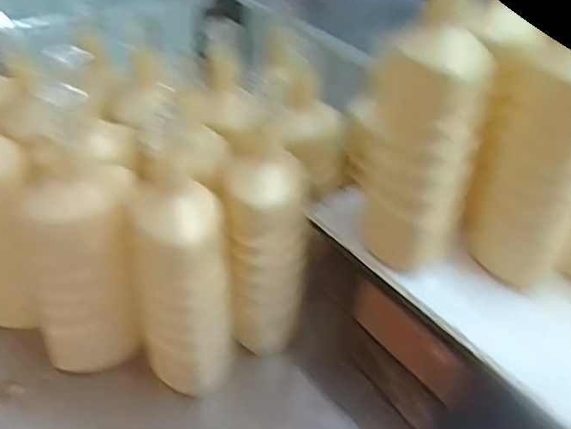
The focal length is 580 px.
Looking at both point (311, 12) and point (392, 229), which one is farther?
point (311, 12)

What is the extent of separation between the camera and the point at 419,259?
46.7 centimetres

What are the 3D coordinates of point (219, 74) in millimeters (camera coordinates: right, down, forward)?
(-67, -141, 591)

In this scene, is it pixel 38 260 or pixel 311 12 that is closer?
pixel 38 260

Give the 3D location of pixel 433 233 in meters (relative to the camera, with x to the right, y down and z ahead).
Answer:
(0.116, 0.015, 0.457)

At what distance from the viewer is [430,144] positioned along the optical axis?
0.416 meters

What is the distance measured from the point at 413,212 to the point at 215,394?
0.796ft

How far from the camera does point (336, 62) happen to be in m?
0.549

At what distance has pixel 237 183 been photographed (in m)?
0.493

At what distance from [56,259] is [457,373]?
32.7 centimetres

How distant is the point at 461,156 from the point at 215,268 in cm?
20.5

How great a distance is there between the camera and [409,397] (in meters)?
0.473

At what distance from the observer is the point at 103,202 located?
1.514 ft

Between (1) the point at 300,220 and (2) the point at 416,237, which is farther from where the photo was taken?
(1) the point at 300,220

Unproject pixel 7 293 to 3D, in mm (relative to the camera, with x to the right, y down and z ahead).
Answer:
(-249, 70, 523)

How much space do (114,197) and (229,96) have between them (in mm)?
193

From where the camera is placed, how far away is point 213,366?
0.517 metres

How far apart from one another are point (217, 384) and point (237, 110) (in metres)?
0.275

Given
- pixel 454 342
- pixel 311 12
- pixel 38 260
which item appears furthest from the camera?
pixel 311 12

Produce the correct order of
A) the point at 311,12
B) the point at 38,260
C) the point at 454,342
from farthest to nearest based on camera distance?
1. the point at 311,12
2. the point at 38,260
3. the point at 454,342

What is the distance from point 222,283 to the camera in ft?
1.546

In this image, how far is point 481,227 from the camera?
479mm

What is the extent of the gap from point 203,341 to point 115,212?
0.424 ft
